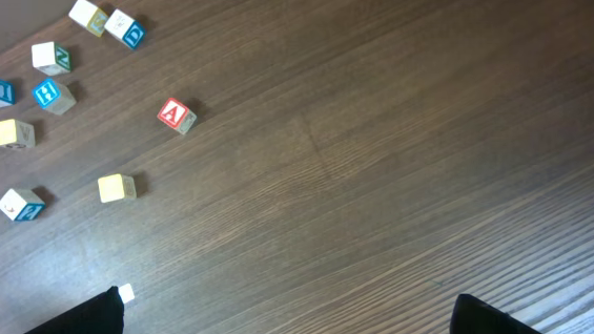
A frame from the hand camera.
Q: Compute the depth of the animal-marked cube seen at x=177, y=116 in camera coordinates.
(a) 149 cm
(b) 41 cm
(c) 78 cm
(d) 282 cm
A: b
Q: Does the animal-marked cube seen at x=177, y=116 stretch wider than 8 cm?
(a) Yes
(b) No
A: b
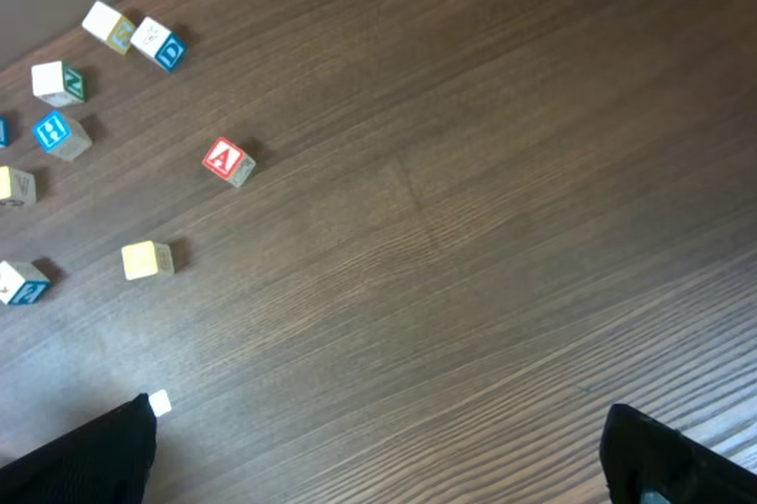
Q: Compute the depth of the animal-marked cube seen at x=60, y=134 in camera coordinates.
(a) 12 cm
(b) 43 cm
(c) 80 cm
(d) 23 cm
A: b
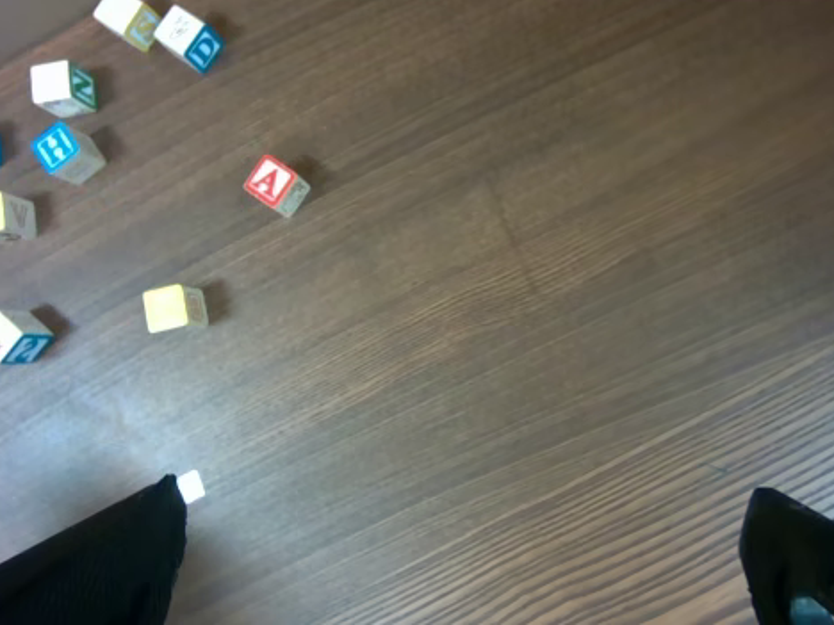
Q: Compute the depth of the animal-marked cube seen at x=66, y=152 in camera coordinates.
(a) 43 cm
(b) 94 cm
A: a
